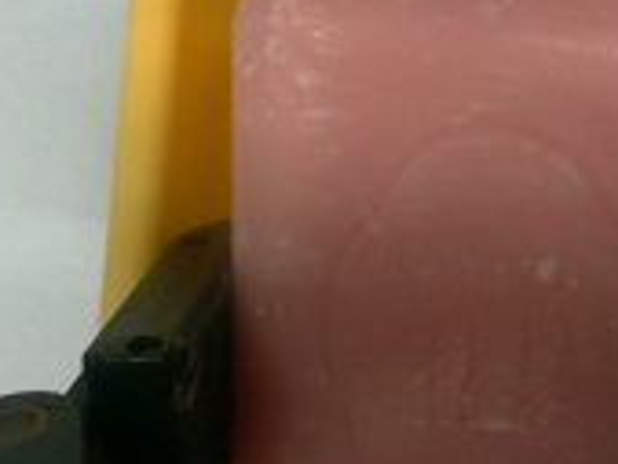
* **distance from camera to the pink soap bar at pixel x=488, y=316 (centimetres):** 6.7
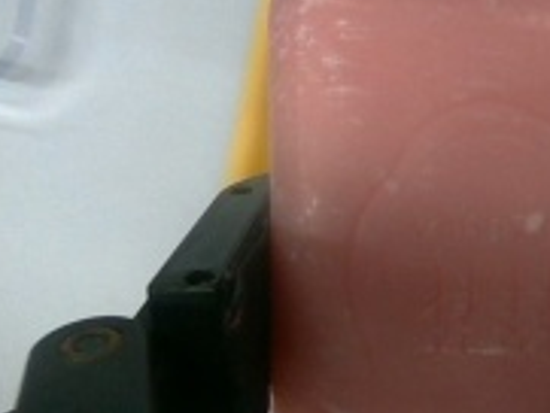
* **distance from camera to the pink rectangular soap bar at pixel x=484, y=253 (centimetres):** 6.4
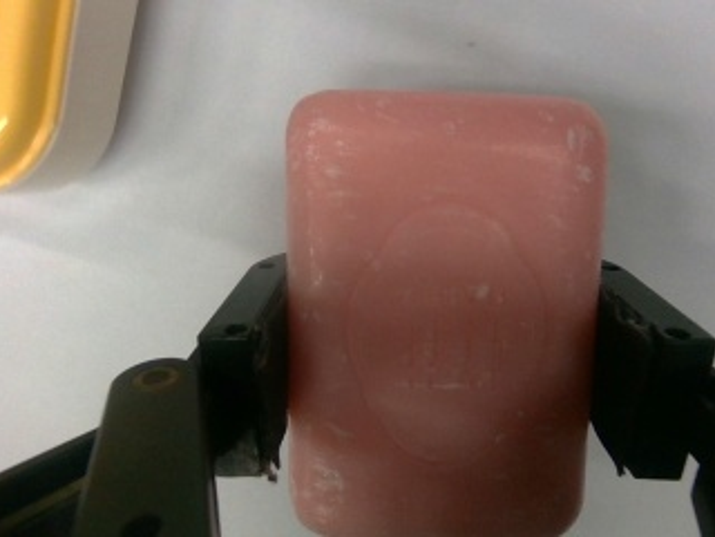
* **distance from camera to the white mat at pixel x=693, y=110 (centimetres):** 11.1
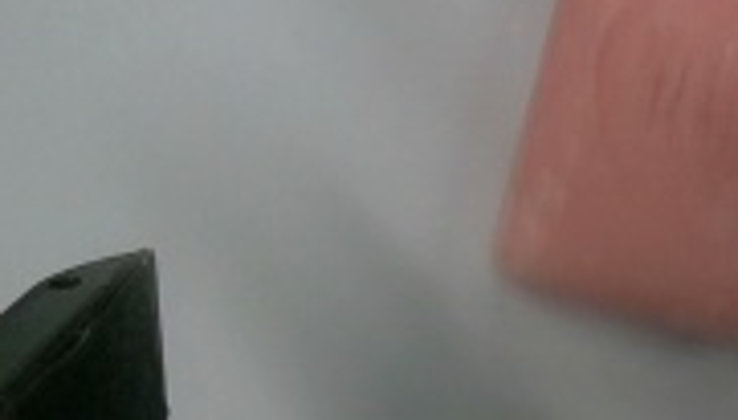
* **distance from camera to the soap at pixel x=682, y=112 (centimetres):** 15.1
